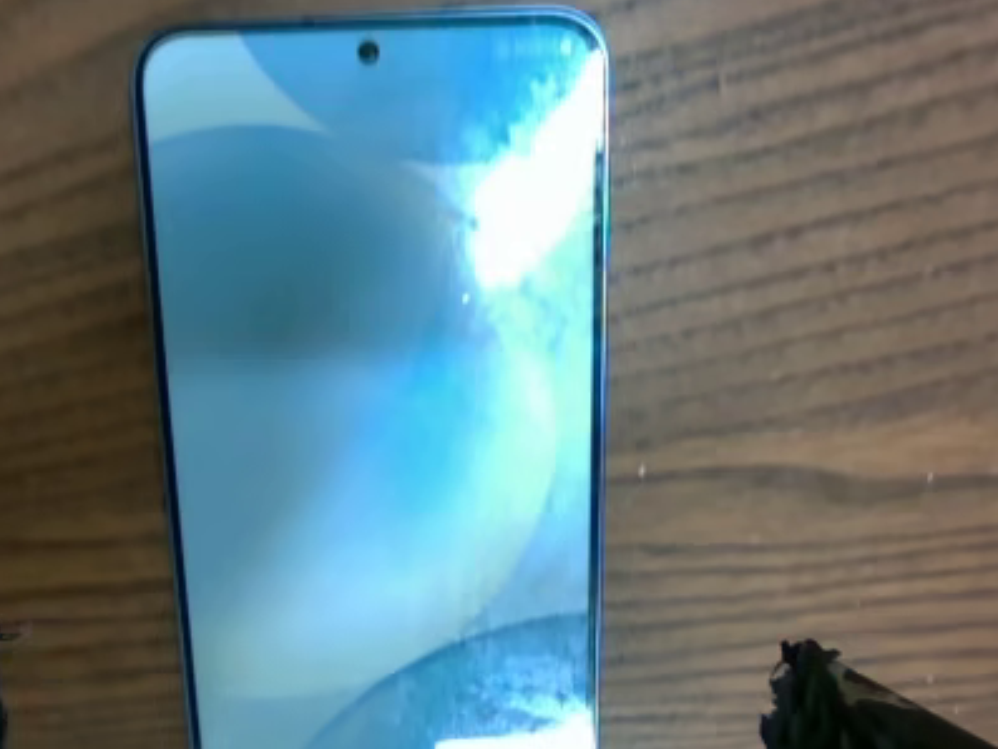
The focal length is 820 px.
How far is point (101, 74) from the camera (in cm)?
13.6
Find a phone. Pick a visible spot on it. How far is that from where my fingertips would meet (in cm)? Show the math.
Where the fingertips would meet: at (388, 692), depth ≈ 9.5 cm
Phone: at (375, 149), depth ≈ 13.0 cm
Ahead = object depth - fingertip depth = 13.0 - 9.5 = 3.5 cm
Right of the fingertips ≈ -0.2 cm
Down from the fingertips ≈ -7.4 cm
Distance = sqrt(ahead^2 + right^2 + down^2) = sqrt(3.5^2 + (-0.2)^2 + (-7.4)^2) = 8.2 cm
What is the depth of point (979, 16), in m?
0.137
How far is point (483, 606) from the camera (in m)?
0.146
